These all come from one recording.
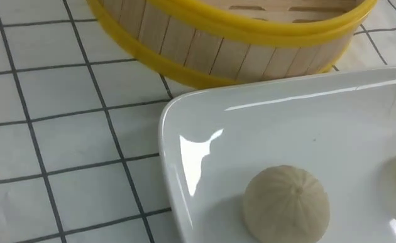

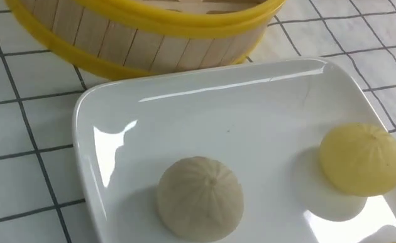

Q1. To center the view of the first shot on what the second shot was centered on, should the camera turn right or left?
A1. right

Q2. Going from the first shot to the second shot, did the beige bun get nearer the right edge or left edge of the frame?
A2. left edge

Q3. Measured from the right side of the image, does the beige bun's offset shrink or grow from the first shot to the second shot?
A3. grow

